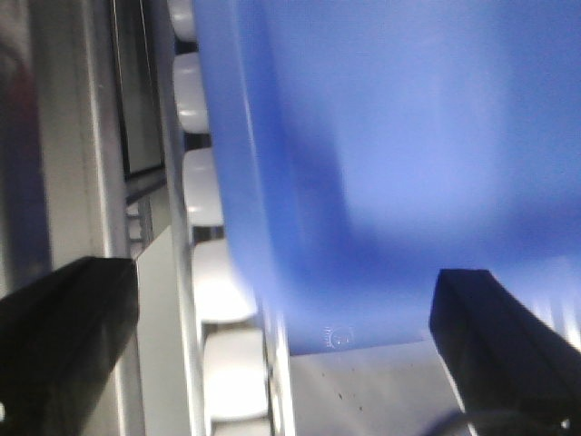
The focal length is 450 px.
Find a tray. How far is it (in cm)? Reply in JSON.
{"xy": [380, 145], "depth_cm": 21.7}
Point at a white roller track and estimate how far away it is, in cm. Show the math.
Pixel: (221, 290)
Opposite edges: (214, 240), (228, 321)
Size in pixels = sqrt((228 - 214)^2 + (321 - 240)^2) = 82 px
Real size ≈ 3.9 cm
Distance from the camera = focal length * real size / size in pixels = 450 * 3.9 / 82 = 21.4 cm
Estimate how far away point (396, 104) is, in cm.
21.7
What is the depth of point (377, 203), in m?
0.218
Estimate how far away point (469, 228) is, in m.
0.218
